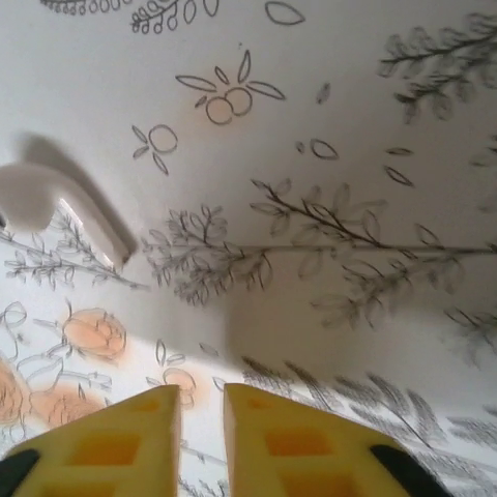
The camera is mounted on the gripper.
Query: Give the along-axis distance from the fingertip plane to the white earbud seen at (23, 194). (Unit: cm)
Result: ~1.5 centimetres.
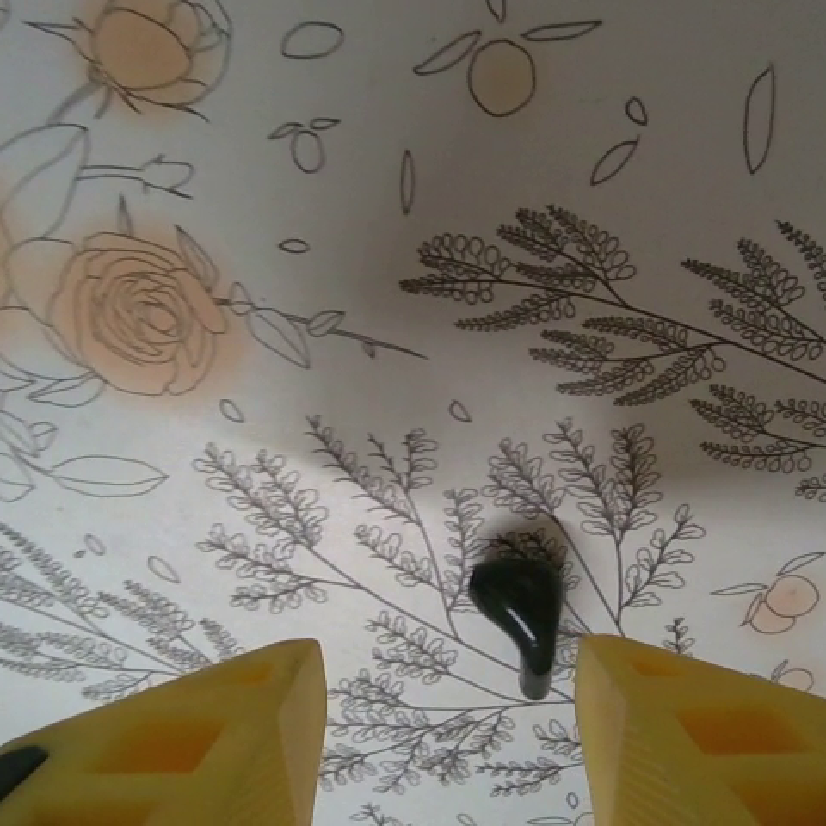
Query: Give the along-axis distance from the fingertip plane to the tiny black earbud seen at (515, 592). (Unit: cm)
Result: ~2.1 centimetres.
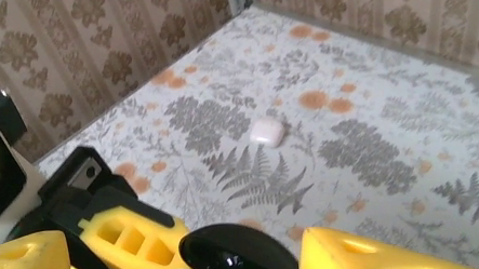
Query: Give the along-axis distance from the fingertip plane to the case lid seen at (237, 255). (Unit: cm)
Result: ~2.8 centimetres.
